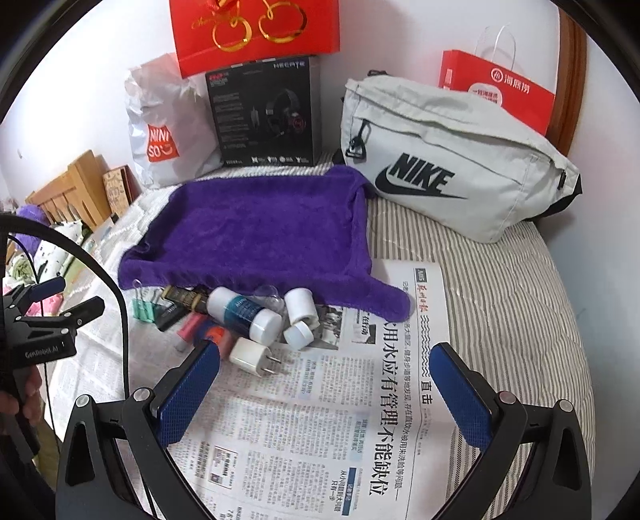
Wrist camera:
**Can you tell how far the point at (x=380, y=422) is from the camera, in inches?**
around 7.2in

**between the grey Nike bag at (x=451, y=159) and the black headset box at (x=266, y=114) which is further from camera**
the black headset box

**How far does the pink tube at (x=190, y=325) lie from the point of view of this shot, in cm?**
around 23.9cm

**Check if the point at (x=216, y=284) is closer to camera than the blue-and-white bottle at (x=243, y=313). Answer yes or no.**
no

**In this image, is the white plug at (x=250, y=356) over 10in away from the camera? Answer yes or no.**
no

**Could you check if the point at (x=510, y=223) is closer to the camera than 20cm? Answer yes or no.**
no

